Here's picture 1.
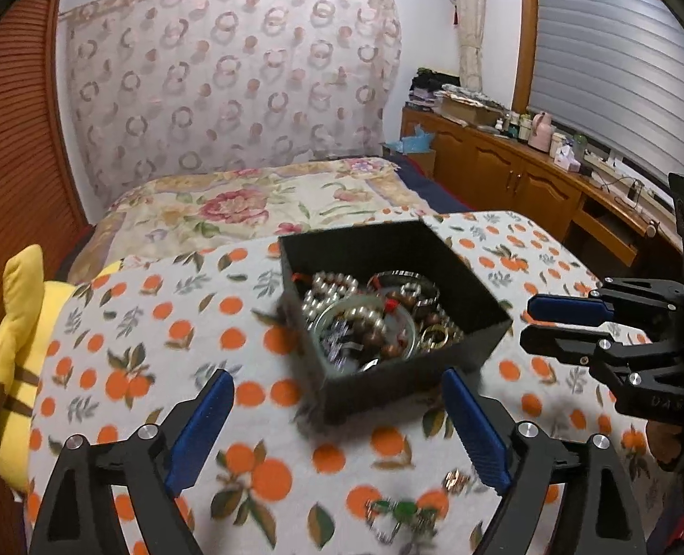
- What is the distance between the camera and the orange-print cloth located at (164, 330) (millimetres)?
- 208 mm
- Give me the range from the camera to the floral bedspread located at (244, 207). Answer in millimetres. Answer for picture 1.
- 976 mm
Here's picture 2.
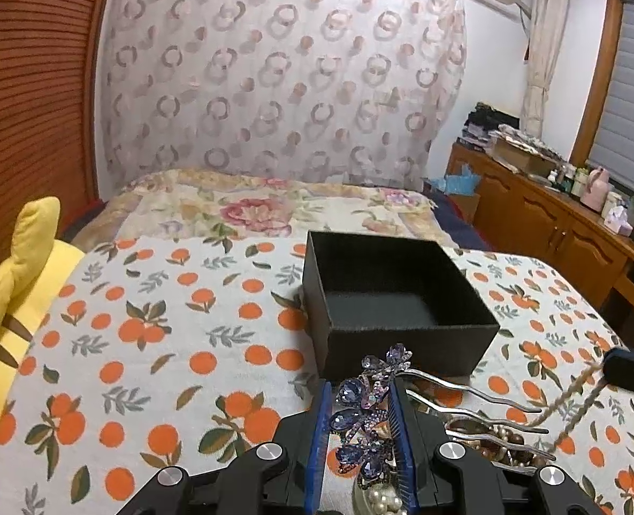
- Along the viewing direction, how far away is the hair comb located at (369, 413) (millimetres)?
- 112 mm
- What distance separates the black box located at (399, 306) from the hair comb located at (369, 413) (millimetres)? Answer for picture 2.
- 202 mm
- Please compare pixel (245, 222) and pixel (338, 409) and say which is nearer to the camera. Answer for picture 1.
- pixel (338, 409)
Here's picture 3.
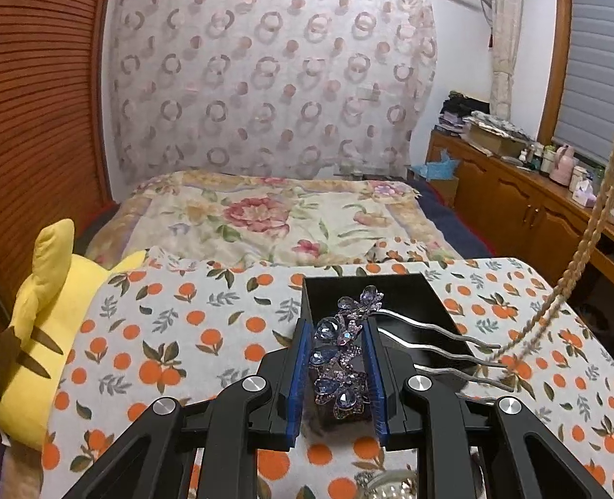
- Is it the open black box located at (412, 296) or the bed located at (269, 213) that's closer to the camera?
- the open black box
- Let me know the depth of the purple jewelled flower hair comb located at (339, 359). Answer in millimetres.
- 115 mm
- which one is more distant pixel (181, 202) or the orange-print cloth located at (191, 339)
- pixel (181, 202)
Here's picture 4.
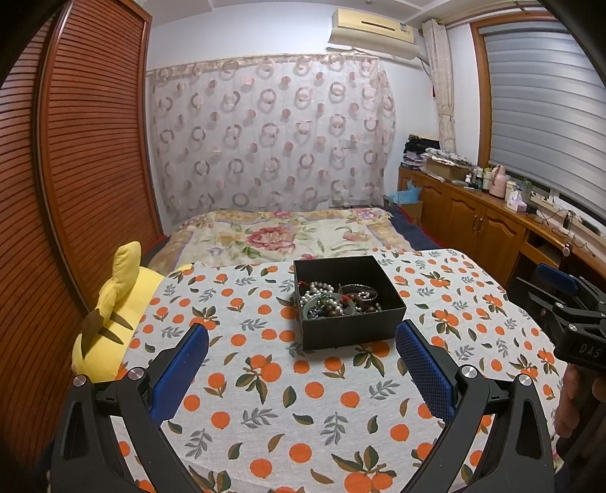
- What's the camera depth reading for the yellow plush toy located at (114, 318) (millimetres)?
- 405 mm
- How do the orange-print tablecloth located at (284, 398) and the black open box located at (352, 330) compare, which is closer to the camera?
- the orange-print tablecloth
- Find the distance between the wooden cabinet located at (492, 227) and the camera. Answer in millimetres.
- 1117 mm
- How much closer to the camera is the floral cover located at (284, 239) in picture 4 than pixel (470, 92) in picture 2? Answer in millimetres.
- 756 mm
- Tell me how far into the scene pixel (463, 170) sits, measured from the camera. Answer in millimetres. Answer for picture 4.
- 1460 mm
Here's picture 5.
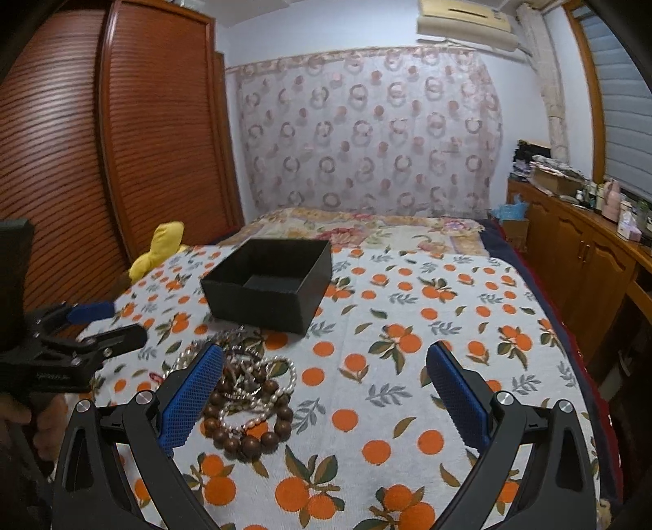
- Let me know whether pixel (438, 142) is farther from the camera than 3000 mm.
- no
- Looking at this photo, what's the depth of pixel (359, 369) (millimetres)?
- 219 mm
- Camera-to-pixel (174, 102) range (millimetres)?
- 804 mm
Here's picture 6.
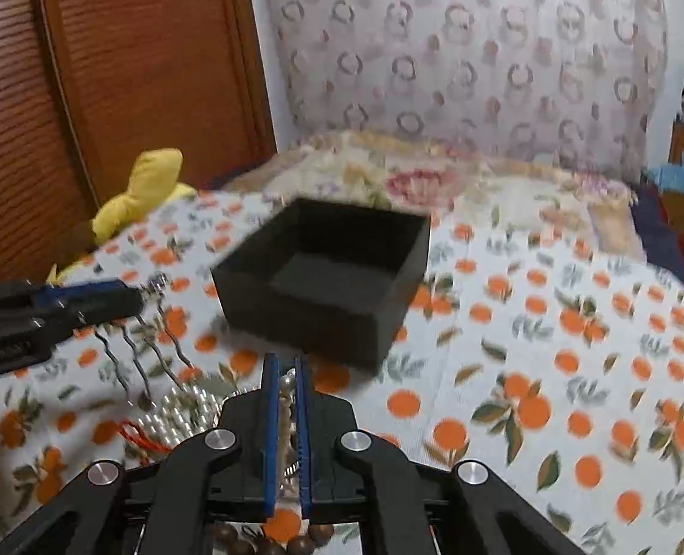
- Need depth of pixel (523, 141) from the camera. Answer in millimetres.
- 1810 mm
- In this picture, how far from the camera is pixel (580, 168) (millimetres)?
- 1735 mm
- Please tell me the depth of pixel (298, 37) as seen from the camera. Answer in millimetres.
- 1913 mm
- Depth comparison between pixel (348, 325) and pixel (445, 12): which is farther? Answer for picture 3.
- pixel (445, 12)
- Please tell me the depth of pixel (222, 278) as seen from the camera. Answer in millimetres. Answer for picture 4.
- 413 mm
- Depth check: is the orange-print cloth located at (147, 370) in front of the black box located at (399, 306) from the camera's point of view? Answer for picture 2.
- yes
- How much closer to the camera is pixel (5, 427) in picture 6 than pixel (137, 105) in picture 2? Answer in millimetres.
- 1493 mm
